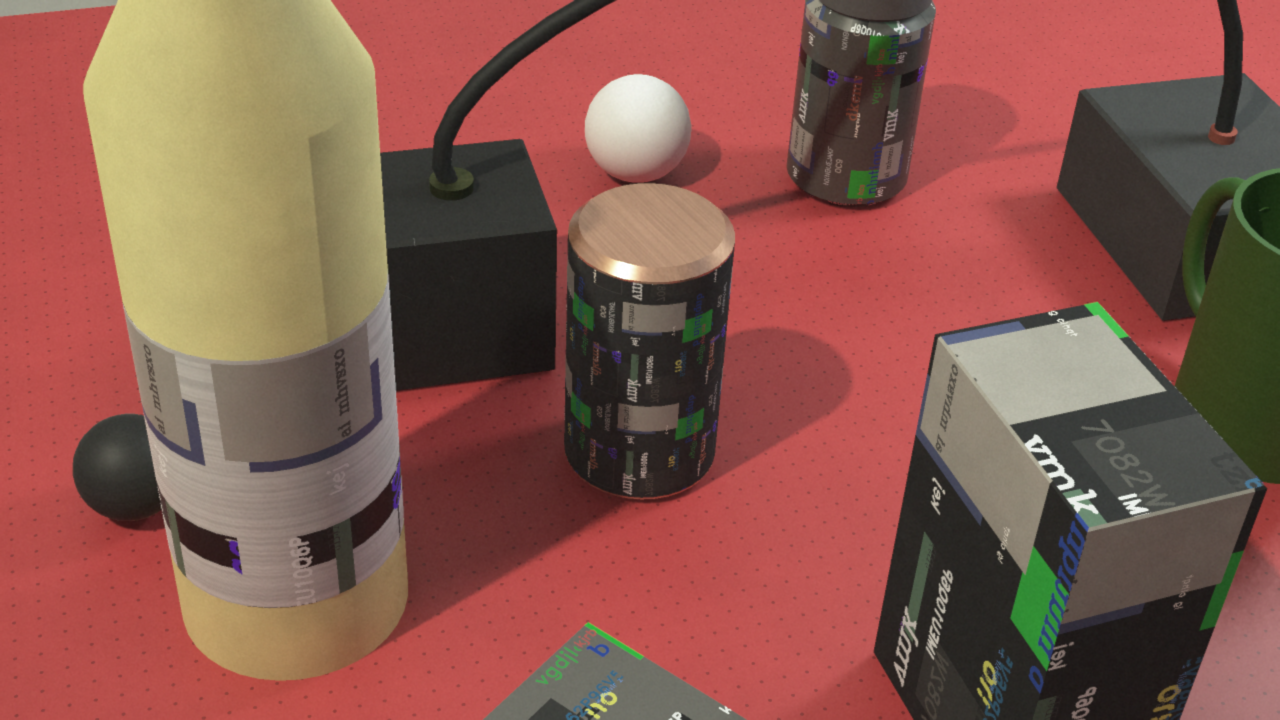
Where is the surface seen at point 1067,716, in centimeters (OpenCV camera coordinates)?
(13.9, 11.6, 54.8)

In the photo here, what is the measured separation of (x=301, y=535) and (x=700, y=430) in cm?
18.5

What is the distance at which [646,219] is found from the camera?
666mm

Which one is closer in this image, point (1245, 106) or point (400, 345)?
point (400, 345)

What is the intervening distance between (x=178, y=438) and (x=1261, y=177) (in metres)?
0.463

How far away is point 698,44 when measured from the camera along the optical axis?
3.380ft

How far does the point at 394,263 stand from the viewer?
0.721 m

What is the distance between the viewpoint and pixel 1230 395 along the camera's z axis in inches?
28.69

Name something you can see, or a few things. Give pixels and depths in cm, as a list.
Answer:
- ball [117, 469]: 66.7 cm
- can [645, 338]: 65.8 cm

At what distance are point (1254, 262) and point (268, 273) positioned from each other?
0.406 m

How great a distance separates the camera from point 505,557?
2.261 ft

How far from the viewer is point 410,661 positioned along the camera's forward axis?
64.5 cm

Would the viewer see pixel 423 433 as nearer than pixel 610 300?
No

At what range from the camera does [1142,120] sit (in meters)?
0.855

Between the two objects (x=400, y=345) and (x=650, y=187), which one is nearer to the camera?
(x=650, y=187)

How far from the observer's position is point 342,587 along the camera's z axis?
615mm

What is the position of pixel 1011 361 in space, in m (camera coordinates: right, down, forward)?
(0.120, 0.000, 0.547)

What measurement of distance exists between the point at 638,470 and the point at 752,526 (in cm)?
5.4
